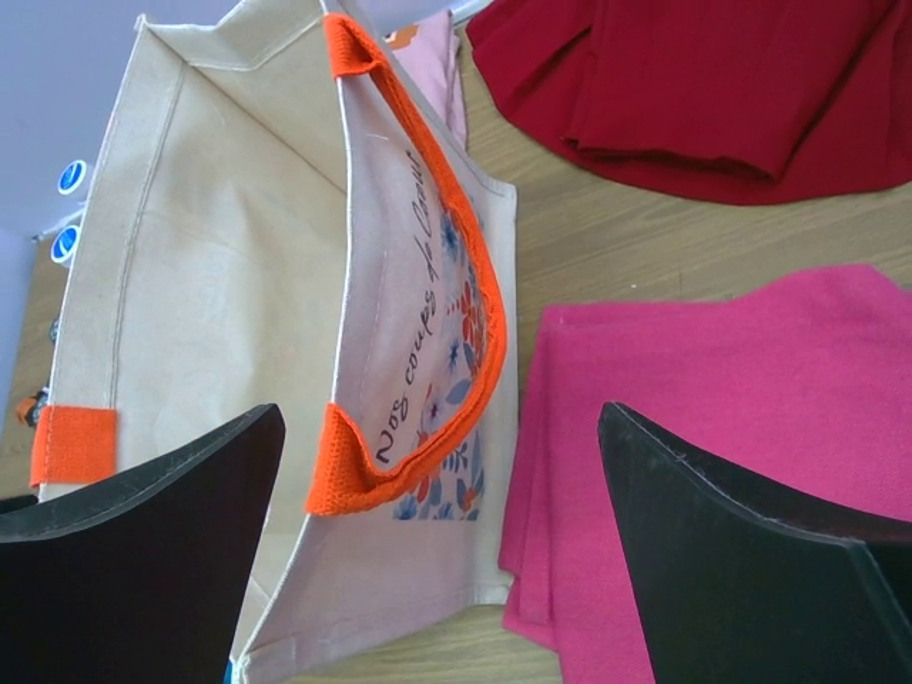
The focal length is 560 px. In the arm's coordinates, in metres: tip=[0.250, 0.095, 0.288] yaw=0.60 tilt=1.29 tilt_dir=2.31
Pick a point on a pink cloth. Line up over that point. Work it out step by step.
Pink cloth: pixel (787, 378)
Going straight down, the gripper lands at: (619, 508)
Offset right in the picture ~ 0.111 m
Offset up in the picture ~ 0.070 m
Picture right, in the arm's axes = (cos(yaw), sin(yaw)) = (cos(0.60), sin(0.60)) = (0.825, 0.565)
Picture up, in the arm's axes = (-sin(yaw), cos(yaw)) = (-0.565, 0.825)
Move = offset right * picture right + offset up * picture up = 0.111 * (0.825, 0.565) + 0.070 * (-0.565, 0.825) = (0.052, 0.120) m
New position = tip + move = (0.250, 0.095) + (0.052, 0.120) = (0.302, 0.215) m
Distance to move = sqrt(0.052**2 + 0.120**2) = 0.131 m
Lined up to begin with (within 0.02 m)? 0.131 >= 0.02, so no
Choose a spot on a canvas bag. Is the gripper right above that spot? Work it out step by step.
Canvas bag: pixel (223, 291)
Going straight down, the gripper lands at: (619, 508)
Offset right in the picture ~ -0.207 m
Offset up in the picture ~ 0.131 m
Picture right, in the arm's axes = (cos(yaw), sin(yaw)) = (cos(0.60), sin(0.60)) = (0.825, 0.565)
Picture up, in the arm's axes = (-sin(yaw), cos(yaw)) = (-0.565, 0.825)
Move = offset right * picture right + offset up * picture up = -0.207 * (0.825, 0.565) + 0.131 * (-0.565, 0.825) = (-0.245, -0.009) m
New position = tip + move = (0.250, 0.095) + (-0.245, -0.009) = (0.005, 0.086) m
Distance to move = sqrt((-0.245)**2 + (-0.009)**2) = 0.245 m
Lined up (within 0.02 m)? 0.245 >= 0.02, so no
